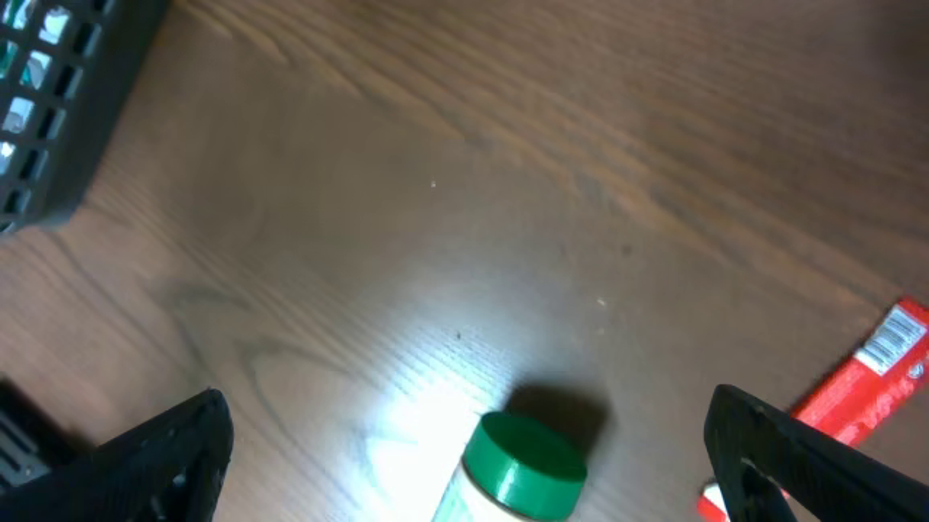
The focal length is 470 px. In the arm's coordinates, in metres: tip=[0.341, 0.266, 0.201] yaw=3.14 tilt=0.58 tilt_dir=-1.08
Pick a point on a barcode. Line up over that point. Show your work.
Barcode: pixel (902, 331)
Spot straight below the gripper: (560, 338)
Offset right in the image ≈ 0.172 m
Offset up in the image ≈ 0.009 m
Image right, in the arm's axes = (cos(yaw), sin(yaw)) = (cos(3.14), sin(3.14)) = (-1.000, 0.002)
Image up, in the arm's axes = (-sin(yaw), cos(yaw)) = (-0.002, -1.000)
Move = offset right · image right + offset up · image up = 0.172 · (-1.000, 0.002) + 0.009 · (-0.002, -1.000) = (-0.172, -0.009) m
Goal = tip + move = (0.341, 0.266) + (-0.172, -0.009) = (0.169, 0.257) m
Distance to move = √((-0.172)² + (-0.009)²) = 0.172 m
Lined up before the move (within 0.02 m)? 0.172 ≥ 0.02, so no
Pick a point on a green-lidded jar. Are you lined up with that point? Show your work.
Green-lidded jar: pixel (520, 473)
Spot straight below the gripper: (560, 338)
Offset right in the image ≈ -0.014 m
Offset up in the image ≈ -0.062 m
Image right, in the arm's axes = (cos(yaw), sin(yaw)) = (cos(3.14), sin(3.14)) = (-1.000, 0.002)
Image up, in the arm's axes = (-sin(yaw), cos(yaw)) = (-0.002, -1.000)
Move = offset right · image right + offset up · image up = -0.014 · (-1.000, 0.002) + (-0.062) · (-0.002, -1.000) = (0.014, 0.062) m
Goal = tip + move = (0.341, 0.266) + (0.014, 0.062) = (0.355, 0.328) m
Distance to move = √(0.014² + 0.062²) = 0.064 m
Lined up (within 0.02 m)? 0.064 ≥ 0.02, so no
